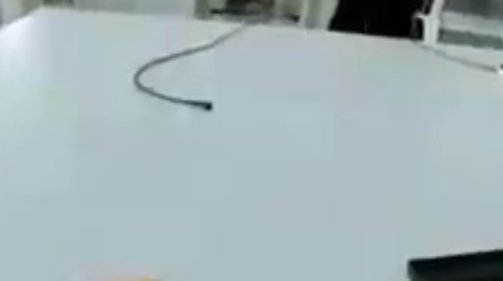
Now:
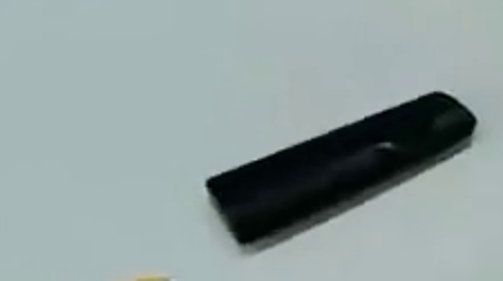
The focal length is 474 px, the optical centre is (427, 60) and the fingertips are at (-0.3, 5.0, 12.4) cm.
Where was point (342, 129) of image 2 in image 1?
[488, 252]
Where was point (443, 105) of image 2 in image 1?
out of view
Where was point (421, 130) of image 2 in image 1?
out of view
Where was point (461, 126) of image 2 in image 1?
out of view
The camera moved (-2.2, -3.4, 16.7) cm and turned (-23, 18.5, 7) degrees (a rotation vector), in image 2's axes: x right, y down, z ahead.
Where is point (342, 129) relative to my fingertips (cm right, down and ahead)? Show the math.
In image 1: (488, 252)
Lens distortion: too large to triangulate
Estimated depth ≈ 24.6 cm
Right of the camera = (x - centre x) * depth / focal length = (342 - 427) * 24.6 / 474 = -4.4 cm
Down from the camera = (y - centre y) * depth / focal length = (129 - 60) * 24.6 / 474 = 3.6 cm
Offset = (right, down, depth) - fingertips = (-4.4, 3.6, 24.6) - (-0.3, 5.0, 12.4) = (-4.1, -1.4, 12.2) cm
Would closing now pinch that exact spot? no
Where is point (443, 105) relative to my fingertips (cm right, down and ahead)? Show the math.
In image 1: out of view, so can't triangulate
Estimated depth ≈ 27.9 cm
Right of the camera = (x - centre x) * depth / focal length = (443 - 427) * 27.9 / 474 = 0.9 cm
Down from the camera = (y - centre y) * depth / focal length = (105 - 60) * 27.9 / 474 = 2.6 cm
Offset = (right, down, depth) - fingertips = (0.9, 2.6, 27.9) - (-0.3, 5.0, 12.4) = (1.2, -2.4, 15.5) cm
Would closing now pinch that exact spot? no
